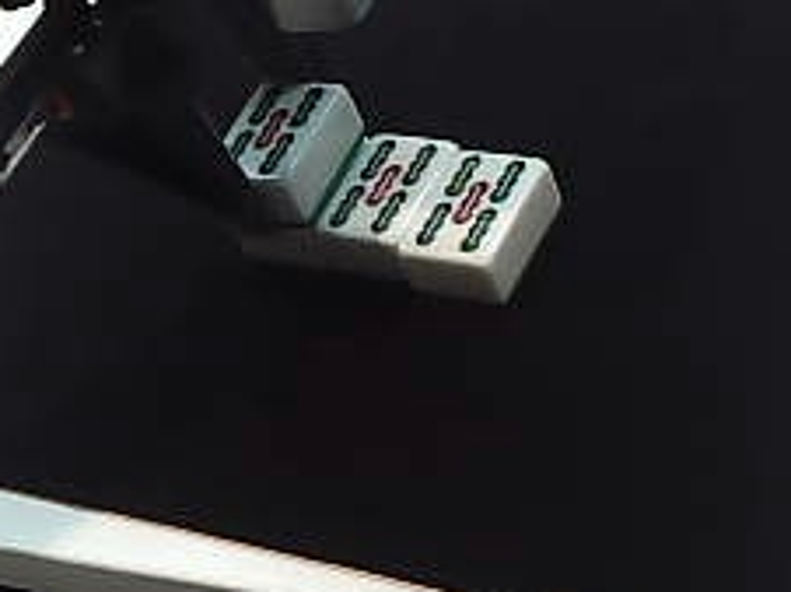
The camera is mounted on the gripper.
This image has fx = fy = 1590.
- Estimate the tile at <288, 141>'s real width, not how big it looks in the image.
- It measures about 3.6 cm.
